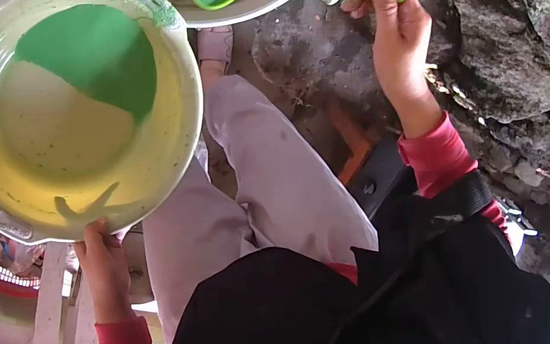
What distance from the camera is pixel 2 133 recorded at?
382 millimetres

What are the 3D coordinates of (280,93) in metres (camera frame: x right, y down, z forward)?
(0.020, -0.249, 1.142)

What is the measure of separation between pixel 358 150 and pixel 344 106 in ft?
0.762

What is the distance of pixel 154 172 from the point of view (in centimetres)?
45.1

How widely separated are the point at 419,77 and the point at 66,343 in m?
1.022

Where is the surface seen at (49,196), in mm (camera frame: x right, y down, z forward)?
(-287, 35, 402)

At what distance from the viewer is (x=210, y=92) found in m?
0.928

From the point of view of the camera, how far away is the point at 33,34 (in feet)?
1.232

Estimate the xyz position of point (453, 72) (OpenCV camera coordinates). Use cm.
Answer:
(48.1, -24.9, 85.4)

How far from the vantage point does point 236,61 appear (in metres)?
1.026

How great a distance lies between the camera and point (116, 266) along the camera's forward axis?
1.260 ft

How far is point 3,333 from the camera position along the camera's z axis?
1.892ft

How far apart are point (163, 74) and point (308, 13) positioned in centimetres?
68.5

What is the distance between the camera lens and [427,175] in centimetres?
35.9

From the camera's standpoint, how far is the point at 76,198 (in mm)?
425
